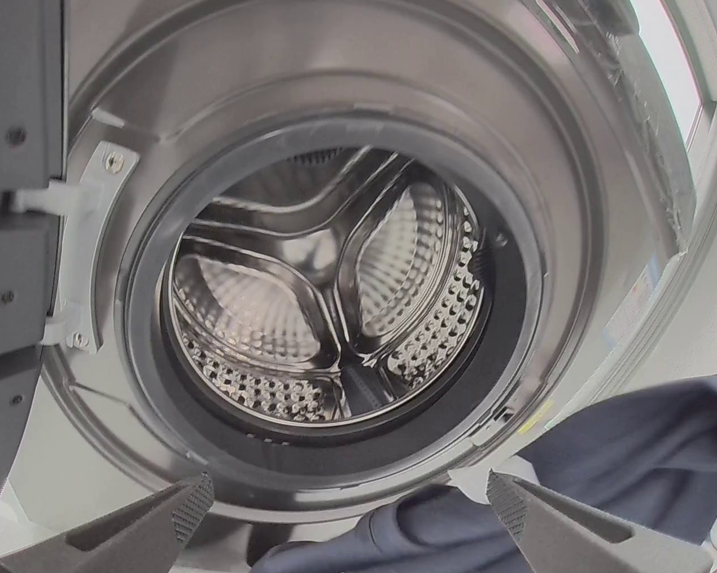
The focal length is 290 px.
How far does the camera sit from pixel (503, 260)?
[A] 0.223 metres [B] 0.113 metres

A

From this vantage point, how far off is pixel (529, 407)?
[A] 0.510 metres [B] 0.922 metres [C] 0.156 metres [D] 0.282 metres

D

Camera-to-pixel (407, 193) range?
[A] 0.249 metres [B] 0.467 metres

B

From where the camera stands, is pixel (322, 208) or pixel (259, 442) closer?
[A] pixel (259, 442) [B] pixel (322, 208)

A

Now find how far pixel (322, 208) is from pixel (503, 260).
[A] 0.116 metres [B] 0.177 metres [C] 0.271 metres

C

